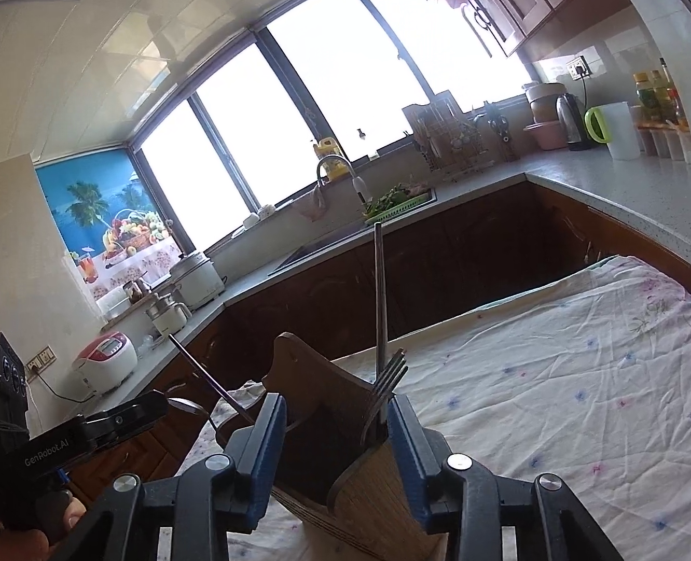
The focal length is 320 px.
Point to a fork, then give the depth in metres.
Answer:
[385, 378], 0.157 metres

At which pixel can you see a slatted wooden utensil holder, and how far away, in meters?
(377, 503), 0.133 meters

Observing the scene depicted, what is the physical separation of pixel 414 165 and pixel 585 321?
1359mm

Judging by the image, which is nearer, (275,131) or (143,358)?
(143,358)

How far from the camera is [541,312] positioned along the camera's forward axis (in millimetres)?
365

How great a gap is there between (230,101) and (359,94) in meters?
0.862

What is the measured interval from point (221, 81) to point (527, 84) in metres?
1.875

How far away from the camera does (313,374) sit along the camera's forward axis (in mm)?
191

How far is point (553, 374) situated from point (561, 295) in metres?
0.147

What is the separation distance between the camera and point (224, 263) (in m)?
2.078

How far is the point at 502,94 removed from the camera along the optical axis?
139.8 cm

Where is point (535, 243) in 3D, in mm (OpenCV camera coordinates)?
(697, -153, 1024)

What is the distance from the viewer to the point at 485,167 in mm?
1311

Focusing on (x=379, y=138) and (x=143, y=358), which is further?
(x=379, y=138)

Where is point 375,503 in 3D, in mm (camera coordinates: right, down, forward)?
(16, 112, 132)

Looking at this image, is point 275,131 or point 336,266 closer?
point 336,266

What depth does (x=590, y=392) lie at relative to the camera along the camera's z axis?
0.220 m

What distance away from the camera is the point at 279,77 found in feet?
5.495

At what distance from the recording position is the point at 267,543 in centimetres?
23.0
